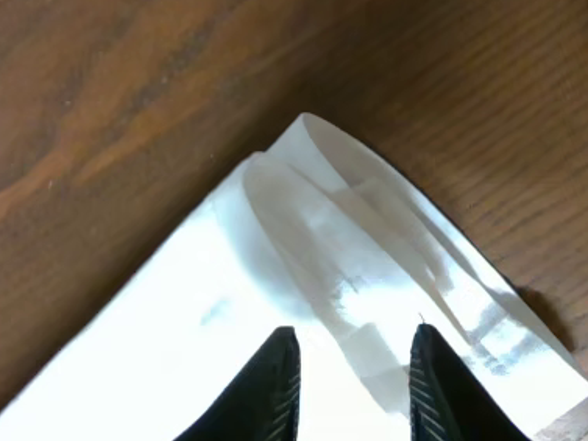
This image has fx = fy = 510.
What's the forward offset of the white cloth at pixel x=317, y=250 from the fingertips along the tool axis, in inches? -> 2.6
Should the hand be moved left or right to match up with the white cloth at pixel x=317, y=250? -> left
